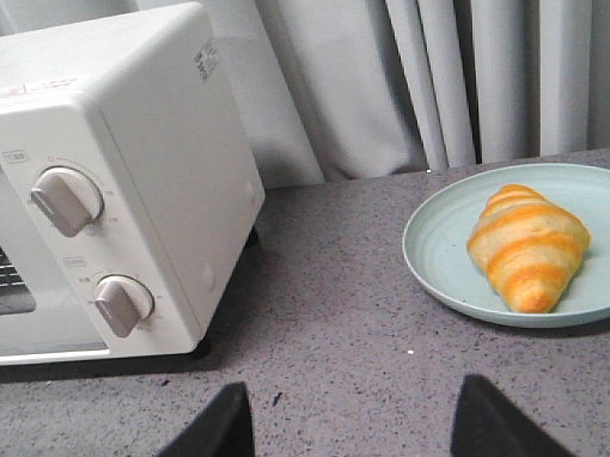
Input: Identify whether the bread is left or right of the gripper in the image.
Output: right
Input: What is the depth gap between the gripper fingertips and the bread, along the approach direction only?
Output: around 28.1 centimeters
